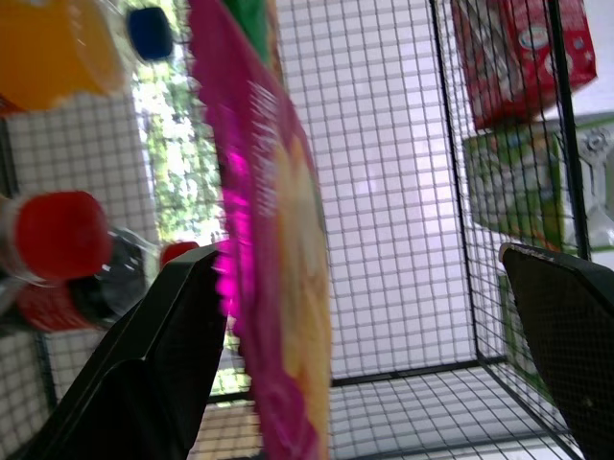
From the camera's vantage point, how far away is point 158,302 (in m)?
0.07

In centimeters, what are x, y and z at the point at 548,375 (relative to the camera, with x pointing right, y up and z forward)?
(5.2, -3.1, 7.9)

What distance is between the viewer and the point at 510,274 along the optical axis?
97 mm

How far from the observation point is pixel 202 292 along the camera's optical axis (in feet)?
0.24

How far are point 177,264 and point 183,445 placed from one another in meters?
0.03

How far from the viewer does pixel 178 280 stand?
0.232ft

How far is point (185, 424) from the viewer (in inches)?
2.60

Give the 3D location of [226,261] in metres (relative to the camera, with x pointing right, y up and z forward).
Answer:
(-0.012, -0.005, 0.060)

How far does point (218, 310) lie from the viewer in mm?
78

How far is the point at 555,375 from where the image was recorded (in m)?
0.08

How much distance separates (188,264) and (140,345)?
0.71 inches

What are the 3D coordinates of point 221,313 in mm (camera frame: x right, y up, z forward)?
(-16, -17, 78)

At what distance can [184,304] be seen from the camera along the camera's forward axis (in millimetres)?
69

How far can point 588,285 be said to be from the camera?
0.222 ft
